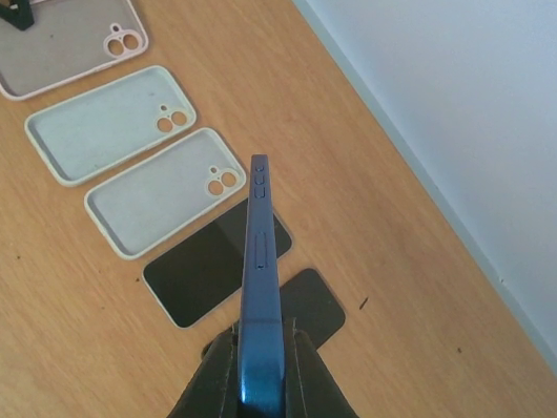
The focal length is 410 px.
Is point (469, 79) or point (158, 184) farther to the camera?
point (469, 79)

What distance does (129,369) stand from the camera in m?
0.35

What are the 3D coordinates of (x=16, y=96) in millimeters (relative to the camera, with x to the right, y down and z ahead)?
(-240, -104, 362)

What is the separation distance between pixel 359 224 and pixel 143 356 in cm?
27.2

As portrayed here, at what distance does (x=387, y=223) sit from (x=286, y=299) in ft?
0.55

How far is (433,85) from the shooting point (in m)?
0.49

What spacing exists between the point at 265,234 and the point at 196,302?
0.28m

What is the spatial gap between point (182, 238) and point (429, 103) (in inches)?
13.28

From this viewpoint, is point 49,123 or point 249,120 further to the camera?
point 249,120

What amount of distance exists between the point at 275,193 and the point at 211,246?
96 millimetres

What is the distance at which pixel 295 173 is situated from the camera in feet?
1.53

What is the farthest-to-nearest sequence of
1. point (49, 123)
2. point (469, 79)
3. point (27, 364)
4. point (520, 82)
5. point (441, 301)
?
1. point (441, 301)
2. point (469, 79)
3. point (520, 82)
4. point (49, 123)
5. point (27, 364)

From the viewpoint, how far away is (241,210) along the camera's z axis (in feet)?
1.38

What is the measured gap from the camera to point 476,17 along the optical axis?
414mm

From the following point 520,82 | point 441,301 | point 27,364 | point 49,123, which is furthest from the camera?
point 441,301

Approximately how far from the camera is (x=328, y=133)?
1.639 feet

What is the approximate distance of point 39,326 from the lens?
1.076ft

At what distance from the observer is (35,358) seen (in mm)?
321

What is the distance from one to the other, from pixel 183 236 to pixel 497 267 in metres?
0.43

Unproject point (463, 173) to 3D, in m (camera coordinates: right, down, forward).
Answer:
(0.232, -0.044, 0.530)

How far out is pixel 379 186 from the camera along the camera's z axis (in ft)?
1.68

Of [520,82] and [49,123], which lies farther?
[520,82]

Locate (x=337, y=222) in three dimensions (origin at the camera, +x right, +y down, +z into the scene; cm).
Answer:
(6.7, 1.5, 47.3)
